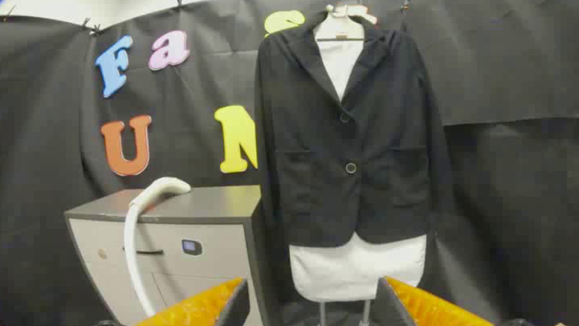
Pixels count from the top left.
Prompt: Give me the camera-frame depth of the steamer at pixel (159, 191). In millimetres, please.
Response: Close to 600 mm.

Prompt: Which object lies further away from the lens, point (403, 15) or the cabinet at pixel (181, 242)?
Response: Looks like point (403, 15).

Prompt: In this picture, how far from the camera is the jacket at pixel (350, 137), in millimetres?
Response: Roughly 548 mm from the viewpoint.

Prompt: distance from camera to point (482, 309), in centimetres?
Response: Around 62.8 cm.

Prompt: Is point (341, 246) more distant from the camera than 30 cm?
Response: yes

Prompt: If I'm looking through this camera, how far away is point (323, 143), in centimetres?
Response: 55.5 cm or so.

